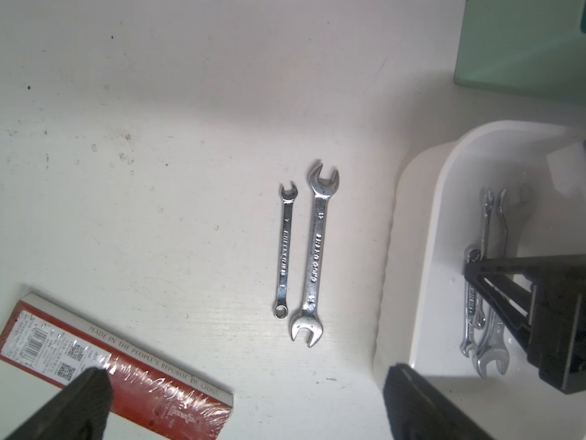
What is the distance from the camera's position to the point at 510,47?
226mm

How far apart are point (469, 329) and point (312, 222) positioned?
18.4 cm

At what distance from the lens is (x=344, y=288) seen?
27.6 centimetres

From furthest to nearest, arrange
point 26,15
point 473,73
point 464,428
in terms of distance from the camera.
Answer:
point 473,73, point 26,15, point 464,428

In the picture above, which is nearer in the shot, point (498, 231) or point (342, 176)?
point (342, 176)

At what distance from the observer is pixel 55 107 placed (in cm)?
19.9

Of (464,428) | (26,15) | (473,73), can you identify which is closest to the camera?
(464,428)

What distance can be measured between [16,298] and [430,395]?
0.289 meters

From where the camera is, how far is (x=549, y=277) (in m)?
0.223

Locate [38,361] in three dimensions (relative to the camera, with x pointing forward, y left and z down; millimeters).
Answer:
(203, 199, 104)

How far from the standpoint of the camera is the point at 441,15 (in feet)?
0.866

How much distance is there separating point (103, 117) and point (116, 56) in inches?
1.77

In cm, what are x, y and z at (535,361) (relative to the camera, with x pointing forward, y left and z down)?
(21.8, -15.6, 8.6)

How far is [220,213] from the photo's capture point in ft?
0.787

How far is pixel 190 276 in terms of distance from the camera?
241mm

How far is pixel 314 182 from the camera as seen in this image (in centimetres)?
25.3

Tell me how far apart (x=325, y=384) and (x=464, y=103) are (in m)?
0.269

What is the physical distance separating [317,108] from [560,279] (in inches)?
7.73

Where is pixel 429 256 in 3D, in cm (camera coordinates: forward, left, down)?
(21.6, -9.1, 2.3)

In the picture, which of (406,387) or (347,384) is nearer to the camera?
(406,387)

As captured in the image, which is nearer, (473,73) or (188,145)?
(188,145)

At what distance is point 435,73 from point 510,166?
10.6 centimetres

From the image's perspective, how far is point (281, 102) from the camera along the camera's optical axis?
24.1 cm
